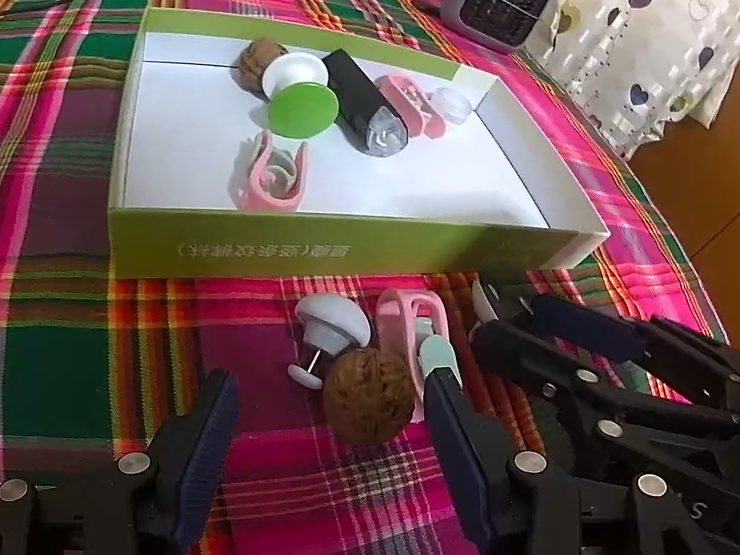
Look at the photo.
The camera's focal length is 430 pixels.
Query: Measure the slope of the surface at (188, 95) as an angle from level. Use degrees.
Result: 2
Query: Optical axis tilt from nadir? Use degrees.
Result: 42
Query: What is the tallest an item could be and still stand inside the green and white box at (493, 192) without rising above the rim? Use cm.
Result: 3.5
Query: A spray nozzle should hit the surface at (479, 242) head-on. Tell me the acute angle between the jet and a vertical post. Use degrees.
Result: 89
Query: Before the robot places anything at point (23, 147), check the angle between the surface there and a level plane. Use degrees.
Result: 0
